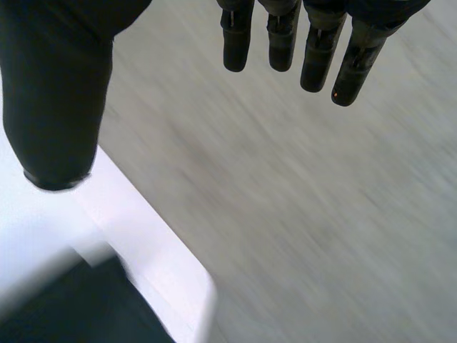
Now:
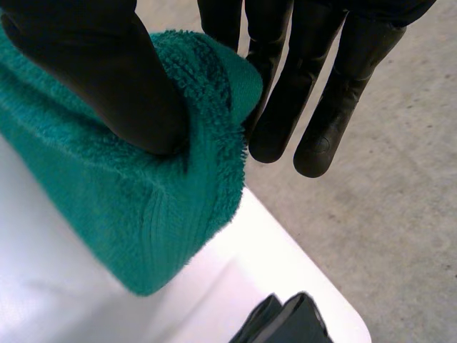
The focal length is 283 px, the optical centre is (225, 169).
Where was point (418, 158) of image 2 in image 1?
[263, 119]
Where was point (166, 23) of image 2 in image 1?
out of view
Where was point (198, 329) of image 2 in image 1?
out of view
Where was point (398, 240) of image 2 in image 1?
[243, 199]
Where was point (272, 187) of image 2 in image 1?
[124, 143]
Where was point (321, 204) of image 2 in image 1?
[174, 162]
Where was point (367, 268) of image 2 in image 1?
[215, 226]
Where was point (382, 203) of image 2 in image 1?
[231, 163]
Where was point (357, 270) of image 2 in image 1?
[206, 229]
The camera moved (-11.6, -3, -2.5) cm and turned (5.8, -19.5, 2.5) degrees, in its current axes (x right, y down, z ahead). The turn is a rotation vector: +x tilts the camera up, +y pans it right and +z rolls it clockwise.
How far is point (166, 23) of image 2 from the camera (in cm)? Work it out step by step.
Match in image 1: out of view, so can't triangulate
Depth ≈ 75.2 cm
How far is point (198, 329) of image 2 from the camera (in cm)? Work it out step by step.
Match in image 1: out of view, so can't triangulate
Depth ≈ 32.7 cm
